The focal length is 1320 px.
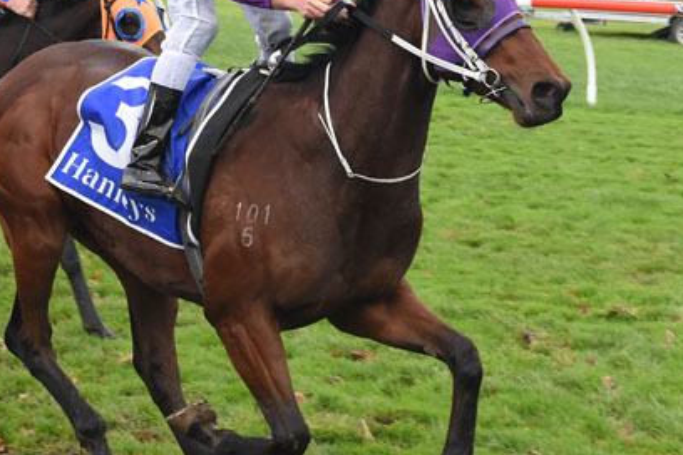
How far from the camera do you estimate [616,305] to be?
694 centimetres

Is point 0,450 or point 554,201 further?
point 554,201

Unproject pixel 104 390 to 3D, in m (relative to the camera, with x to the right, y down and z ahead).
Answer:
(-1.00, 0.69, 5.53)

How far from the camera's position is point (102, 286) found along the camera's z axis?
7.15 metres

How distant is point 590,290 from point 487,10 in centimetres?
388

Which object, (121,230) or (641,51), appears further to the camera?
(641,51)

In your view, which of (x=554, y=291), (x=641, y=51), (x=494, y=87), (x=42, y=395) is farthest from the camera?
(x=641, y=51)

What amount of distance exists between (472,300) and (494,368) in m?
1.06

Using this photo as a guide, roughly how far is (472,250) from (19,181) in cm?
395

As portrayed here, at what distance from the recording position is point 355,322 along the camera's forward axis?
13.5 ft

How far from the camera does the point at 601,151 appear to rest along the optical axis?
444 inches

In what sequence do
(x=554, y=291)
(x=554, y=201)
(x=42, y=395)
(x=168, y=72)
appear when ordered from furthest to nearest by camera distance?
(x=554, y=201)
(x=554, y=291)
(x=42, y=395)
(x=168, y=72)

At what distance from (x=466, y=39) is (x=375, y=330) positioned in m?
0.96

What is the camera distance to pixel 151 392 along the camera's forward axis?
4.72 meters

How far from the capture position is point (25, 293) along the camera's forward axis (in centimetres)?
475

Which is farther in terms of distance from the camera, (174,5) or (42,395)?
(42,395)

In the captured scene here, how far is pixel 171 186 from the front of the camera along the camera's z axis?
4.21m

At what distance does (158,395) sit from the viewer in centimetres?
471

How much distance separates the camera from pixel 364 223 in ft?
12.8

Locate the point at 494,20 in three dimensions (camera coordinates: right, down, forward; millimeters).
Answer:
(414, -562, 3610)

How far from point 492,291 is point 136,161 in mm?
3318

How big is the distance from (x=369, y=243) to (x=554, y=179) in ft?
20.9

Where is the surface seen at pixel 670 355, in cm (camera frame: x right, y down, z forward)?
(149, 58, 618)
